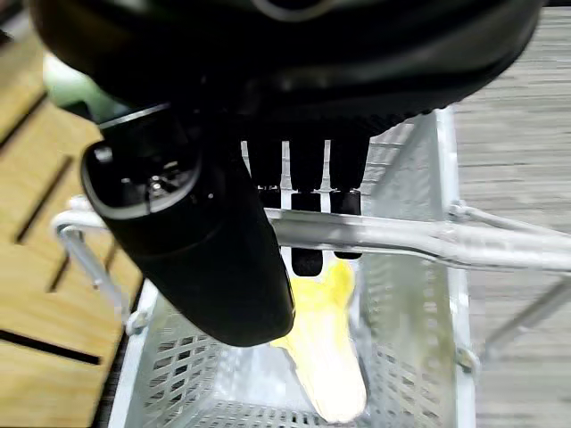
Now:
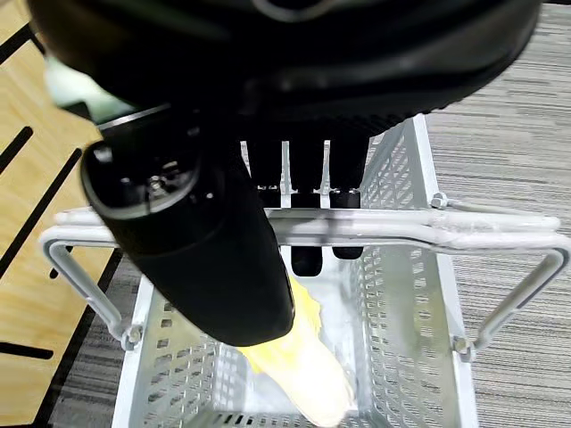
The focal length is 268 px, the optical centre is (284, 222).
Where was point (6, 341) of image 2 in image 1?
[66, 346]
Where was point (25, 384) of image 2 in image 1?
[81, 389]
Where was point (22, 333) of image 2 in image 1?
[78, 339]
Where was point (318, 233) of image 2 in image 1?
moved
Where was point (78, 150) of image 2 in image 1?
hidden
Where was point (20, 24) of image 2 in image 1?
hidden
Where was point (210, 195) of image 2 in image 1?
on the gripper
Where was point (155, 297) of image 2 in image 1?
hidden
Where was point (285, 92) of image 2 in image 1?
on the gripper
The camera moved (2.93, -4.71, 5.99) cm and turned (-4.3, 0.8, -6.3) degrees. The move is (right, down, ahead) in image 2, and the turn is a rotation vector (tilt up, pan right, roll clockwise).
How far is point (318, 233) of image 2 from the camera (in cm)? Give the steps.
In image 1: it moved, so can't triangulate
Depth by eye ≈ 9.8 cm
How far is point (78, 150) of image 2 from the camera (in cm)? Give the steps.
In image 1: hidden, so can't triangulate
Depth by eye ≈ 52.6 cm
